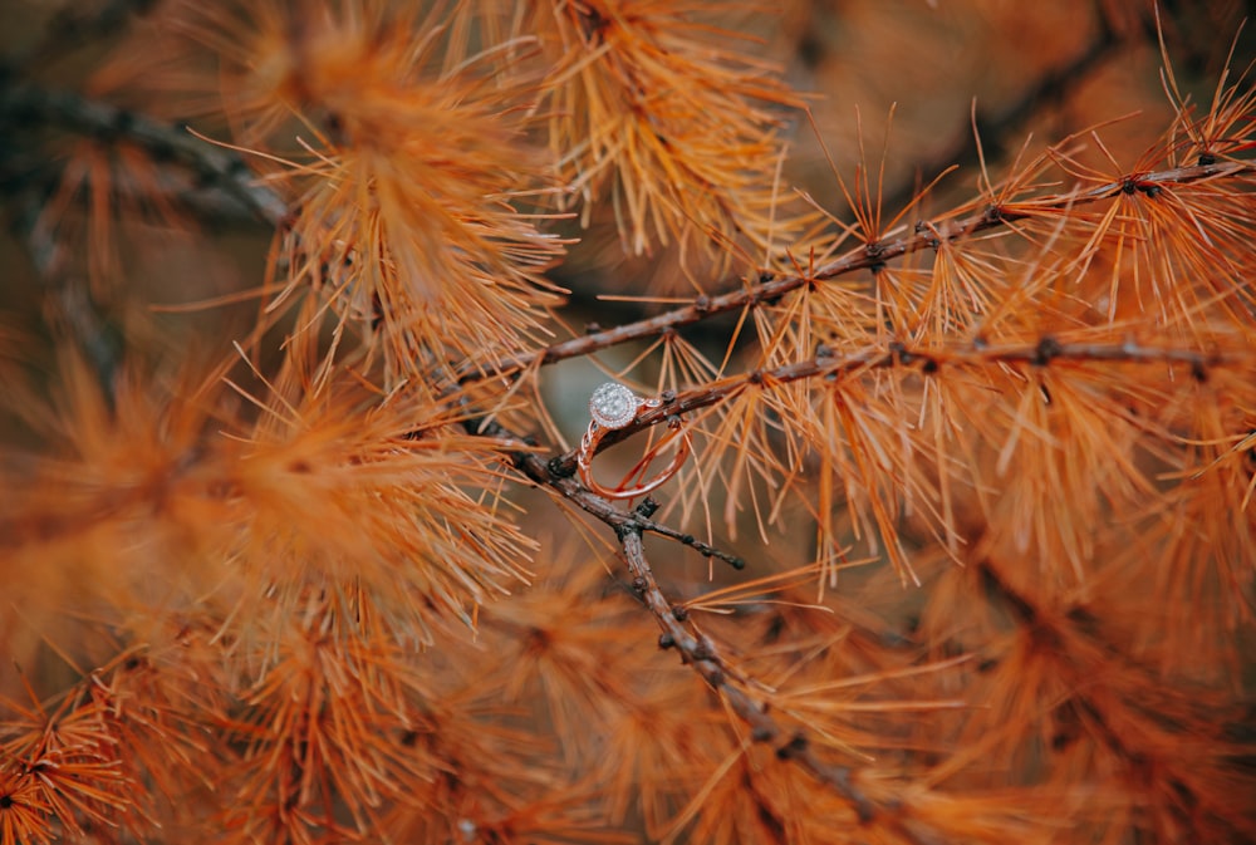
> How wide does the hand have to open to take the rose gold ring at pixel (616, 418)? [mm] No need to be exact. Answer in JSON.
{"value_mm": 22}
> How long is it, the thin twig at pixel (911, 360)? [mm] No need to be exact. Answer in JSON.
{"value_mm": 123}
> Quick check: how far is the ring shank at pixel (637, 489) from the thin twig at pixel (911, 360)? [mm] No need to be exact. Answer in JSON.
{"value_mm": 57}
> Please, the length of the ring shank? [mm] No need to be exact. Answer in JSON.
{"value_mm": 20}
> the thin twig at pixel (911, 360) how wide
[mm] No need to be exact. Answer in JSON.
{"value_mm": 4}
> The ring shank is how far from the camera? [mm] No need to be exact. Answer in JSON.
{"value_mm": 185}
